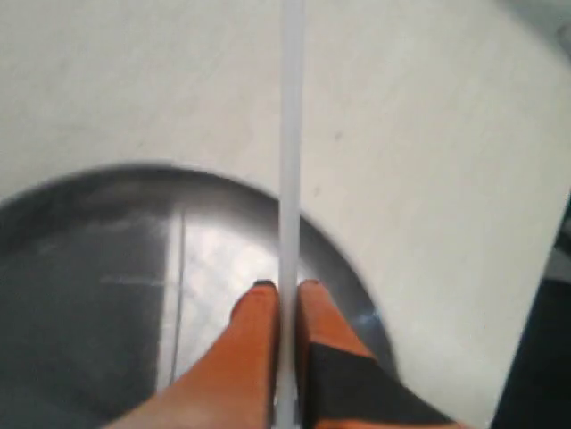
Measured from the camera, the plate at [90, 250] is 22.0 centimetres away.
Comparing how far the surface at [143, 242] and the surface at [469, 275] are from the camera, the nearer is the surface at [143, 242].
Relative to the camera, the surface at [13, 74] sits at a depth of 22.9 centimetres.
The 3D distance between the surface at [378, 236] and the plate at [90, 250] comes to 15.8 centimetres.
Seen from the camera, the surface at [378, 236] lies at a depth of 26.1 centimetres.
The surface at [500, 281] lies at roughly 27.5 centimetres from the camera.
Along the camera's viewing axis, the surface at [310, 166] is 26.1 centimetres out.
